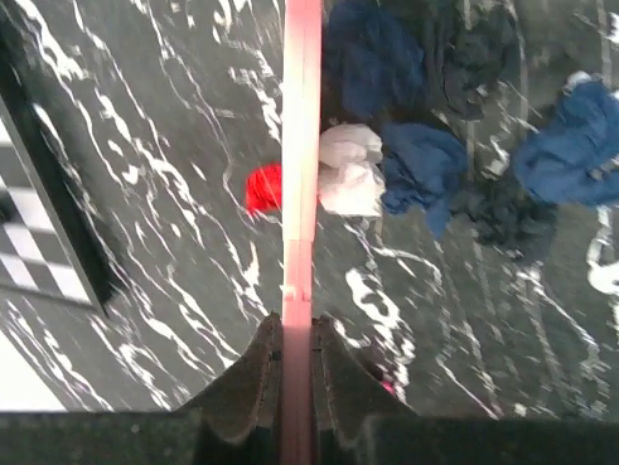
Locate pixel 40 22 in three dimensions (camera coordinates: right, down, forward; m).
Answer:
(-0.165, -0.129, 0.308)

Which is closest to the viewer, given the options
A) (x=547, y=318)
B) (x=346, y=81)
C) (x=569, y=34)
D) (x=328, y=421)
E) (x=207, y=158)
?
(x=328, y=421)

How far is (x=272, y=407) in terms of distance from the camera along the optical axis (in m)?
0.08

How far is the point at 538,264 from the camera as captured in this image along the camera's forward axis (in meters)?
0.24

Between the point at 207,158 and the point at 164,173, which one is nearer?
the point at 207,158

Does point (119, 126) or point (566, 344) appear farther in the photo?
point (119, 126)

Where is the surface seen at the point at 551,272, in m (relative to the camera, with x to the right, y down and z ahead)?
(0.117, 0.020, 0.239)

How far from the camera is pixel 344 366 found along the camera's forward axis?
0.334 ft

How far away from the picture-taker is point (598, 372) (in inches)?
10.02

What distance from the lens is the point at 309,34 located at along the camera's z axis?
0.13 m

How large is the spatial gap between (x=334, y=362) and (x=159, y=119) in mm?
243

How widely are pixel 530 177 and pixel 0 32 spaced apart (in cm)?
33.7

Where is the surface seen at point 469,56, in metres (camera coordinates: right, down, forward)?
(0.066, -0.072, 0.208)

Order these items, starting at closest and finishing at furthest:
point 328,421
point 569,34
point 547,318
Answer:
point 328,421 → point 569,34 → point 547,318

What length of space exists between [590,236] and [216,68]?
20.2 cm

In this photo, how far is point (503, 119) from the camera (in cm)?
21.4

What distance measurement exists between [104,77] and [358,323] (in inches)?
8.69

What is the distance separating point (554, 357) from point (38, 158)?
0.36 metres

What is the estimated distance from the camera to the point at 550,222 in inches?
8.81

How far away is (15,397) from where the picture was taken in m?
0.65

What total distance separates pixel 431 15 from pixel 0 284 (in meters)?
0.48

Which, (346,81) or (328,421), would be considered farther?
(346,81)

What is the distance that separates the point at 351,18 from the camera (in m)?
0.21
